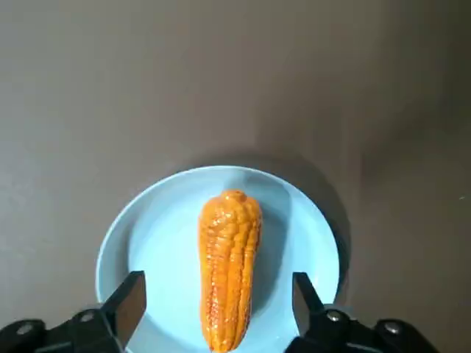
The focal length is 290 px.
Given the gripper's current pointing direction, how far ahead of the fingertips is the corn? (Unit: cm) Answer: 3.5 cm forward.
In the left-right direction, how far is the pale blue round plate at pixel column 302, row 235 from the fingers? (Unit: cm) Answer: Looks like 6.1 cm right.
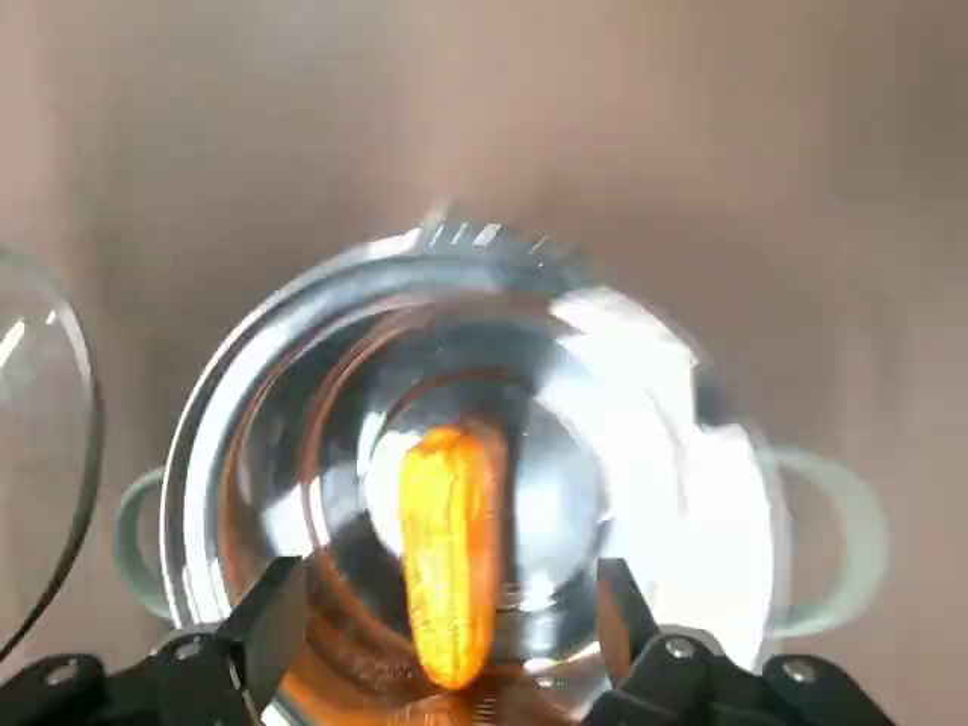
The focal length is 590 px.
Given the gripper's current pointing direction, how far ahead of the fingertips is the corn? (Unit: cm) Answer: 11.1 cm forward.
In the left-right direction, how far is the corn from the fingers? (Unit: cm) Answer: Looks like 0.9 cm left.
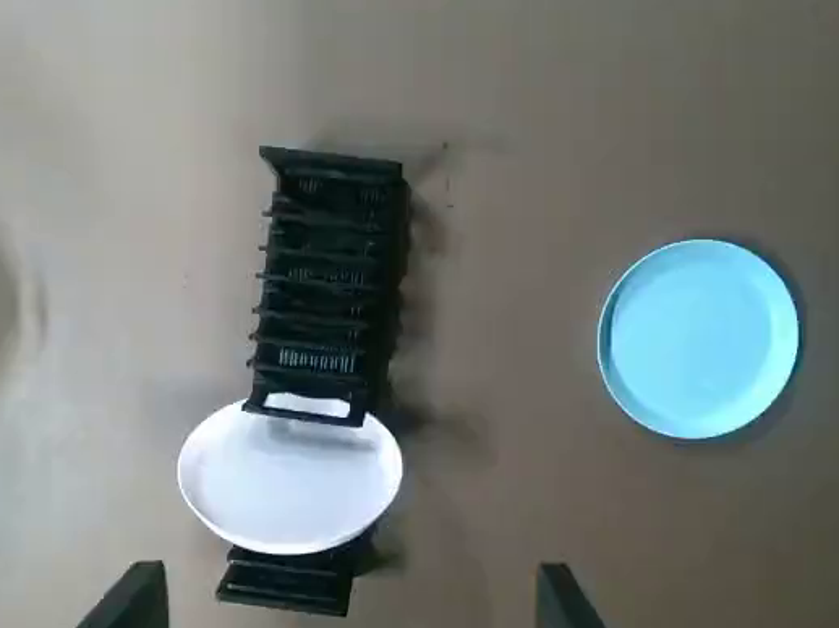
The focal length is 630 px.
Given the gripper's current pointing direction, how far ahead of the fingertips is the white plate at pixel column 290, row 479? (Unit: cm) Answer: 37.2 cm forward.
In the left-right direction, how far is the black dish rack at pixel column 326, row 282 from the fingers? (Unit: cm) Answer: Looks like 5.1 cm left.
